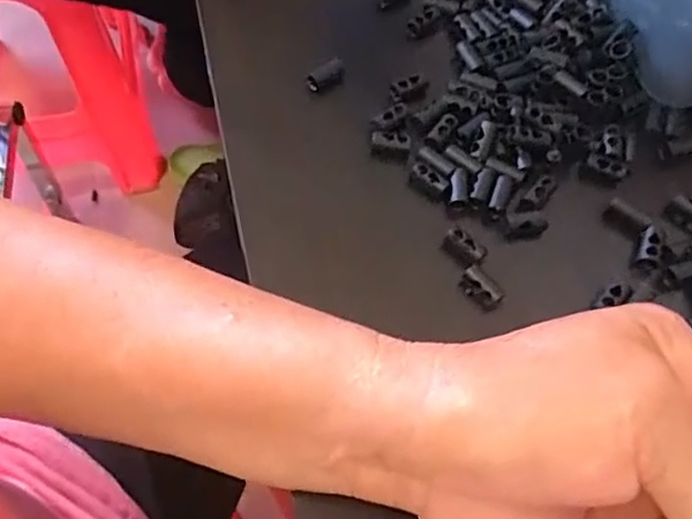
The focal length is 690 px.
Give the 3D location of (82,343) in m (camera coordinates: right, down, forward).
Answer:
(-0.093, 0.030, 0.236)

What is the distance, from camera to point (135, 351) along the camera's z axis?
0.759 feet

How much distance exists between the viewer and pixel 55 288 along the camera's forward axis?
24.6 centimetres

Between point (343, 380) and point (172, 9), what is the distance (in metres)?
0.735

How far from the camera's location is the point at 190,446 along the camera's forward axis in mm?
246

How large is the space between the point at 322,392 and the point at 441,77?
7.88 inches

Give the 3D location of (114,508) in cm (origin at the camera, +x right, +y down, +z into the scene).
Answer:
(-13.6, 14.6, 39.8)

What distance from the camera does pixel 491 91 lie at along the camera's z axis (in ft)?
1.119

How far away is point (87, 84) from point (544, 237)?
0.860 metres

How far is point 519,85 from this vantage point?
34.2 cm

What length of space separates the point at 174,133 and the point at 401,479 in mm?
1144

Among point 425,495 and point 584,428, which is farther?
point 425,495

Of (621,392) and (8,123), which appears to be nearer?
(621,392)

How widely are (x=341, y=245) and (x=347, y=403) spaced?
5.11 inches

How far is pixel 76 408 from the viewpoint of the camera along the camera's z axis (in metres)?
0.250

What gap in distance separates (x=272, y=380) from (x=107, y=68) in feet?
2.942

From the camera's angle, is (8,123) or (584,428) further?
(8,123)

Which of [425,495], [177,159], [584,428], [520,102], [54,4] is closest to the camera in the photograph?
[584,428]

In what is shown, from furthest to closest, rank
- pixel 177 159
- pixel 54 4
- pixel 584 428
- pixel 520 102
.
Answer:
pixel 177 159 → pixel 54 4 → pixel 520 102 → pixel 584 428

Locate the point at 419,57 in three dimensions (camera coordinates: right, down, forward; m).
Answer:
(0.038, -0.105, 0.358)

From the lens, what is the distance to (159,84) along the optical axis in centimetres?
125.0

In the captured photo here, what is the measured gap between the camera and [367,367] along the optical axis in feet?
0.683

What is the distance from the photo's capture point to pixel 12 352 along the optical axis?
24.2cm
